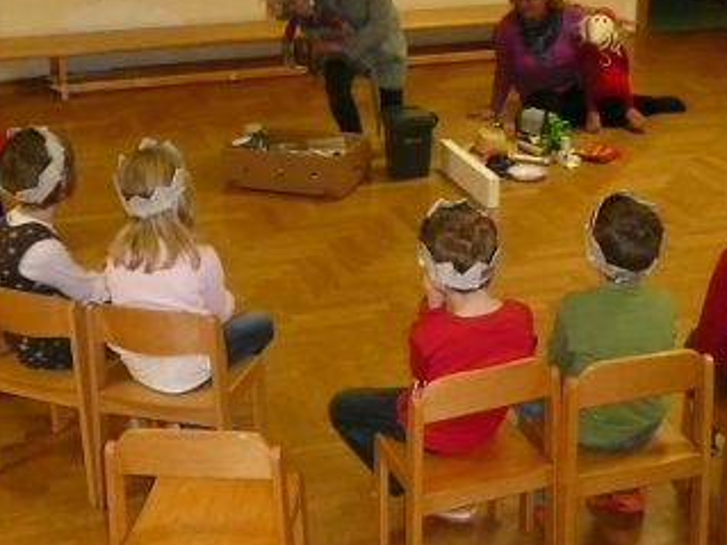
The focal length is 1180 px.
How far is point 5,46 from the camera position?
669 centimetres

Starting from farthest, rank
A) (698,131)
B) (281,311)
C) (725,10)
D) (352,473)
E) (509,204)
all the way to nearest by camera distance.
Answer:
(725,10), (698,131), (509,204), (281,311), (352,473)

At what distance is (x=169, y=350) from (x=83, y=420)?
0.36 m

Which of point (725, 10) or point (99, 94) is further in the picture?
point (725, 10)

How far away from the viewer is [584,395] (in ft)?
8.00

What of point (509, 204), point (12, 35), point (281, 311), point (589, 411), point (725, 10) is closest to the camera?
point (589, 411)

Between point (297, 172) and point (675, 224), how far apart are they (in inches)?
63.1

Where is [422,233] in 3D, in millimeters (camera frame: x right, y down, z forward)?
(131, -86, 2607)

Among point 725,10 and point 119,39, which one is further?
point 725,10

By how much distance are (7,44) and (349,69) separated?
2.32 m

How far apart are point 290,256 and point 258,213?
1.67 feet

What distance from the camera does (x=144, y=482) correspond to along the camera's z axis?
10.4 feet

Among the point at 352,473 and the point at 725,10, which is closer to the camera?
the point at 352,473

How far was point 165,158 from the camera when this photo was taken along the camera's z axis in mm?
2868

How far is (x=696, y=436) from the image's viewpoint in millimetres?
2641

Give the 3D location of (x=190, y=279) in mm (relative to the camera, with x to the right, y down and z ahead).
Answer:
(-414, 14, 2864)

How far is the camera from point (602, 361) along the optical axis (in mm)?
2503

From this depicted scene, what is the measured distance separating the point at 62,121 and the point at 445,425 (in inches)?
168

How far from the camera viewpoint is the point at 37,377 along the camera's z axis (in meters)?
3.03

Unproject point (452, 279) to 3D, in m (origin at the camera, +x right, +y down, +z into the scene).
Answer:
(0.19, 0.01, 2.58)

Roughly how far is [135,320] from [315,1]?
3073 millimetres

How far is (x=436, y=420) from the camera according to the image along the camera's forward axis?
8.13 ft

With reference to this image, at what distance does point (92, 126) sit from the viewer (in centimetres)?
623
